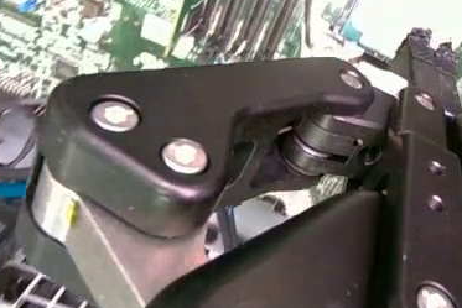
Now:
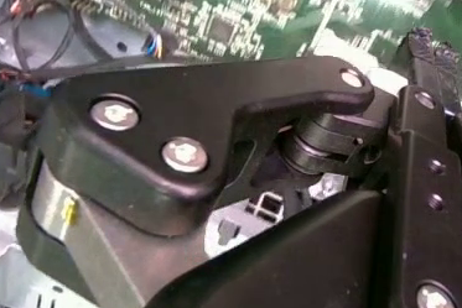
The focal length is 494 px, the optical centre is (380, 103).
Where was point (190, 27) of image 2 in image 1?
hidden
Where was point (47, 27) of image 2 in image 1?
[13, 127]
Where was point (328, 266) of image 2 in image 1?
on the gripper
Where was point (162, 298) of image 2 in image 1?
on the gripper
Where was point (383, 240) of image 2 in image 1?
on the gripper
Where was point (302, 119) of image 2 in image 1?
on the gripper
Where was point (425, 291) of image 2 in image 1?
on the gripper
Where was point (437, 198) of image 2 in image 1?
on the gripper
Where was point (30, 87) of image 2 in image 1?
out of view
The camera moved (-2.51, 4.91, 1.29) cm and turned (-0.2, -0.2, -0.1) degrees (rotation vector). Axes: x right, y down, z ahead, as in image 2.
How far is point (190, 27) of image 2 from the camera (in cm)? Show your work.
Match in image 1: hidden, so can't triangulate
Depth by eye ≈ 23.9 cm
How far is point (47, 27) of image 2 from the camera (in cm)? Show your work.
Match in image 1: (13, 127)
Lens distortion: too large to triangulate
Depth by eye ≈ 24.4 cm
